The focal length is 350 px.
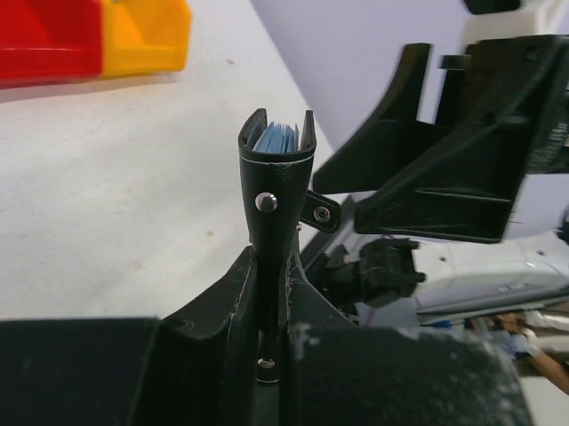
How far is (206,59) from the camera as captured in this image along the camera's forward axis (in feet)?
1.728

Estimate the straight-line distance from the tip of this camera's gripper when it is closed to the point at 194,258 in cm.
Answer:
26.0

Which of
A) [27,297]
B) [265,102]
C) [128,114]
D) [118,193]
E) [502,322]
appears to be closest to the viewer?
[27,297]

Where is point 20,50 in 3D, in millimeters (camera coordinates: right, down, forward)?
(-206, -132, 273)

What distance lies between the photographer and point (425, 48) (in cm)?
22.4

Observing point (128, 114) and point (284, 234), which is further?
point (128, 114)

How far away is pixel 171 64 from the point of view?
1.369ft

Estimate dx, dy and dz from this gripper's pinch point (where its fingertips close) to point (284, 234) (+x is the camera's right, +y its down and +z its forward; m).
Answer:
(0.006, -0.011, -0.033)

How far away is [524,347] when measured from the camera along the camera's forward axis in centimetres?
71.8

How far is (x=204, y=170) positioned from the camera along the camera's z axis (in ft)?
1.463

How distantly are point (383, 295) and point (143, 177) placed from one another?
0.334 m

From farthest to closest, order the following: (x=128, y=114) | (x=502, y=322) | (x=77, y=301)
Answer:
(x=502, y=322) → (x=128, y=114) → (x=77, y=301)

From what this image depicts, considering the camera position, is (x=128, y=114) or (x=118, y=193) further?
(x=128, y=114)

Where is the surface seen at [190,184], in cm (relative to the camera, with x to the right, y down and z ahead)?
(-11.1, -4.0, 42.2)

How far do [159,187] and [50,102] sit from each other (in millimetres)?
127

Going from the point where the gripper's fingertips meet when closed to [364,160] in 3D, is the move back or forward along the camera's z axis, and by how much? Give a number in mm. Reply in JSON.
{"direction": "forward", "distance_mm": 91}

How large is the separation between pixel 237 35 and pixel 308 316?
0.646 metres

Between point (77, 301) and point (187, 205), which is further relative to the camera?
point (187, 205)

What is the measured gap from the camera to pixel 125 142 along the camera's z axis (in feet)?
1.222

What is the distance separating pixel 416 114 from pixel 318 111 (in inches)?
21.76

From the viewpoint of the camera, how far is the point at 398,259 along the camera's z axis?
461 mm

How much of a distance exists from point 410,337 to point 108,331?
0.029 m

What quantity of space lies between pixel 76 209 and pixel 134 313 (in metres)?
0.108

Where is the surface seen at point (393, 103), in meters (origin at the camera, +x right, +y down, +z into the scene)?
(0.073, -0.075, 0.231)

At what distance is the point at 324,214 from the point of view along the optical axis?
0.171 metres

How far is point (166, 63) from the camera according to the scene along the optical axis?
41.1 centimetres

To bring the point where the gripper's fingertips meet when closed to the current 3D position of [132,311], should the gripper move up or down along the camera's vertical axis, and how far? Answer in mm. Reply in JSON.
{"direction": "down", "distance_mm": 70}
